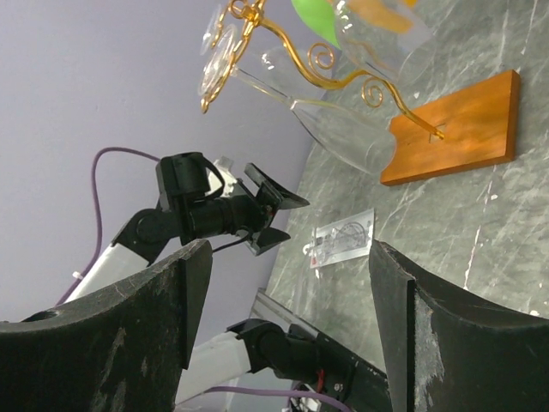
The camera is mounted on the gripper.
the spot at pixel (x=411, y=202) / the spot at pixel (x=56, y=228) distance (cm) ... 64.5
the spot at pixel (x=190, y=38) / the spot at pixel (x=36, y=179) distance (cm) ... 41.2
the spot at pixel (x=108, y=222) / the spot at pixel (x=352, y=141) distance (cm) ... 56.1
